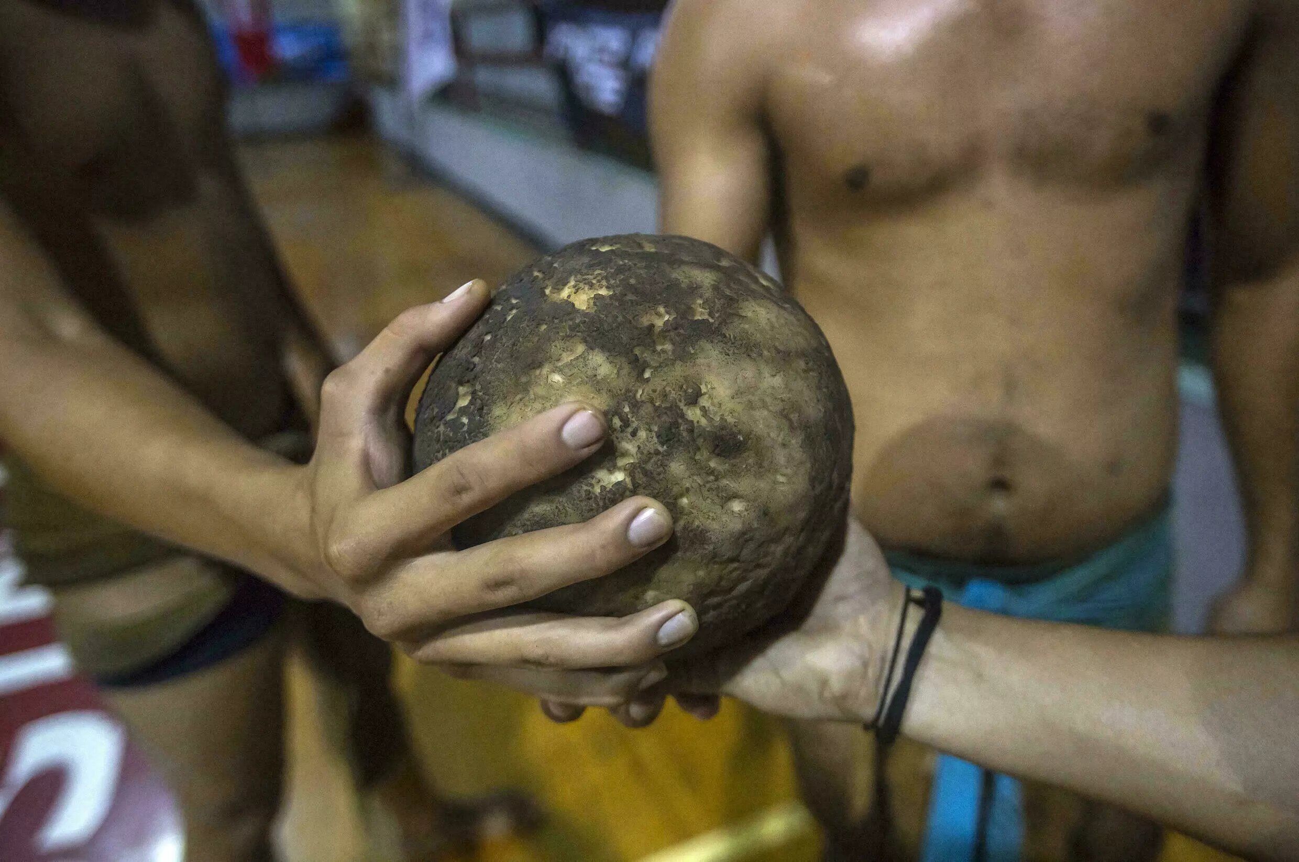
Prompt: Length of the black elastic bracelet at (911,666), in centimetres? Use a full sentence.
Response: Physically, the black elastic bracelet at (911,666) is about 6.3 cm in length.

